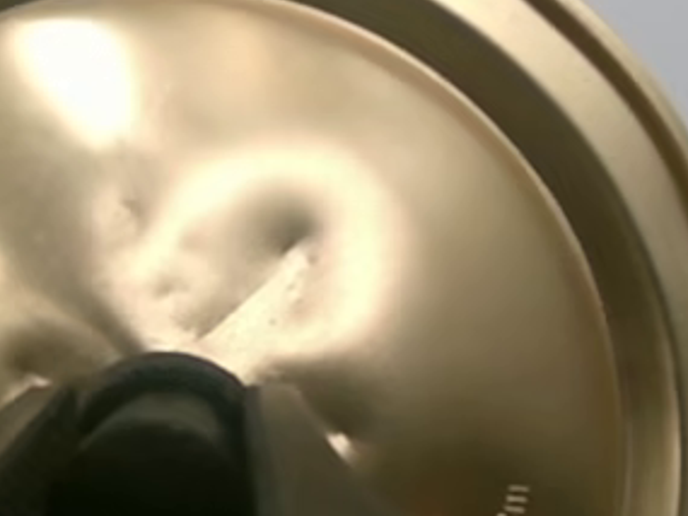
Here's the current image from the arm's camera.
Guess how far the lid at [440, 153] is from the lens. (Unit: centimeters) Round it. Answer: About 14 cm
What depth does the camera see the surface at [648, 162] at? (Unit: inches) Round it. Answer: About 5 in
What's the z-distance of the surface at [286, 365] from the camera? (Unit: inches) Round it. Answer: About 5 in
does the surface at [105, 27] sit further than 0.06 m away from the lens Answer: Yes
